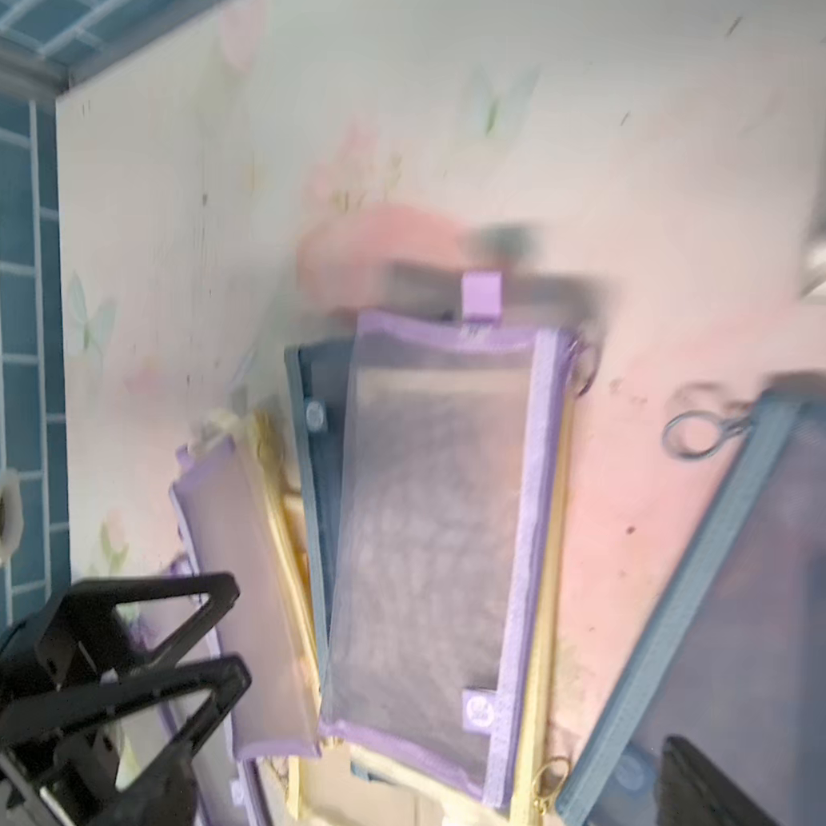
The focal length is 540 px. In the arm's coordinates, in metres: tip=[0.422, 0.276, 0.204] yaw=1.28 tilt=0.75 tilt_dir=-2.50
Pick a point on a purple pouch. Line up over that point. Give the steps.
Purple pouch: at (434, 541)
Where the gripper would land: (661, 556)
Offset right in the image ≈ -0.107 m
Offset up in the image ≈ -0.004 m
Image right, in the arm's axes = (cos(yaw), sin(yaw)) = (cos(1.28), sin(1.28)) = (0.287, 0.958)
Image up, in the arm's axes = (-sin(yaw), cos(yaw)) = (-0.958, 0.287)
Move = offset right · image right + offset up · image up = -0.107 · (0.287, 0.958) + (-0.004) · (-0.958, 0.287) = (-0.027, -0.104) m
Goal = tip + move = (0.422, 0.276) + (-0.027, -0.104) = (0.395, 0.172) m
Distance to move = √((-0.027)² + (-0.104)²) = 0.107 m
Lined up already (within 0.02 m)? 0.107 ≥ 0.02, so no
